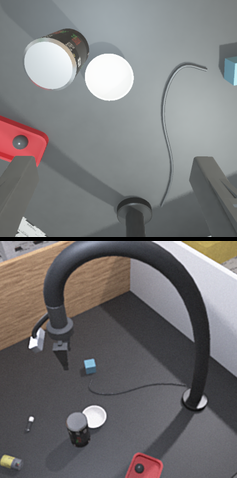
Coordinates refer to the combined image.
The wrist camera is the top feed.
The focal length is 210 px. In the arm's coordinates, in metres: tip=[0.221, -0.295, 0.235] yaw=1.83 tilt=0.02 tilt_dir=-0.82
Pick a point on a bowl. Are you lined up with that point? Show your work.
Bowl: pixel (109, 77)
Going straight down, the gripper lands at: (119, 44)
Gap right in the picture ≈ -0.018 m
Gap up in the picture ≈ -0.056 m
Picture right, in the arm's axes = (cos(yaw), sin(yaw)) = (cos(1.83), sin(1.83)) = (-0.256, 0.967)
Picture up, in the arm's axes = (-sin(yaw), cos(yaw)) = (-0.967, -0.256)
Move = gap right × picture right + gap up × picture up = -0.018 × (-0.256, 0.967) + (-0.056) × (-0.967, -0.256) = (0.059, -0.003) m
New position = tip + move = (0.221, -0.295) + (0.059, -0.003) = (0.280, -0.298) m
Length of the move = √(0.059² + (-0.003)²) = 0.059 m
Lined up (within 0.02 m)? 0.059 ≥ 0.02, so no
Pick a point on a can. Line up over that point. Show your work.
Can: pixel (55, 59)
Going straight down, the gripper lands at: (119, 44)
Gap right in the picture ≈ -0.076 m
Gap up in the picture ≈ 0.002 m
Picture right, in the arm's axes = (cos(yaw), sin(yaw)) = (cos(1.83), sin(1.83)) = (-0.256, 0.967)
Picture up, in the arm's axes = (-sin(yaw), cos(yaw)) = (-0.967, -0.256)
Move = gap right × picture right + gap up × picture up = -0.076 × (-0.256, 0.967) + 0.002 × (-0.967, -0.256) = (0.018, -0.074) m
New position = tip + move = (0.221, -0.295) + (0.018, -0.074) = (0.239, -0.369) m
Length of the move = √(0.018² + (-0.074)²) = 0.076 m
Already lined up (within 0.02 m)? 0.076 ≥ 0.02, so no
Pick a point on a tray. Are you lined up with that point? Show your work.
Tray: pixel (3, 136)
Going straight down, the gripper lands at: (119, 44)
Gap right in the picture ≈ -0.243 m
Gap up in the picture ≈ -0.190 m
Picture right, in the arm's axes = (cos(yaw), sin(yaw)) = (cos(1.83), sin(1.83)) = (-0.256, 0.967)
Picture up, in the arm's axes = (-sin(yaw), cos(yaw)) = (-0.967, -0.256)
Move = gap right × picture right + gap up × picture up = -0.243 × (-0.256, 0.967) + (-0.190) × (-0.967, -0.256) = (0.246, -0.186) m
New position = tip + move = (0.221, -0.295) + (0.246, -0.186) = (0.467, -0.481) m
Length of the move = √(0.246² + (-0.186)²) = 0.308 m
Lined up (within 0.02 m)? 0.308 ≥ 0.02, so no
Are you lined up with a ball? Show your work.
Ball: pixel (20, 142)
Going straight down, the gripper lands at: (119, 44)
Gap right in the picture ≈ -0.194 m
Gap up in the picture ≈ -0.185 m
Picture right, in the arm's axes = (cos(yaw), sin(yaw)) = (cos(1.83), sin(1.83)) = (-0.256, 0.967)
Picture up, in the arm's axes = (-sin(yaw), cos(yaw)) = (-0.967, -0.256)
Move = gap right × picture right + gap up × picture up = -0.194 × (-0.256, 0.967) + (-0.185) × (-0.967, -0.256) = (0.229, -0.140) m
New position = tip + move = (0.221, -0.295) + (0.229, -0.140) = (0.450, -0.435) m
Length of the move = √(0.229² + (-0.140)²) = 0.268 m
Lined up (within 0.02 m)? 0.268 ≥ 0.02, so no
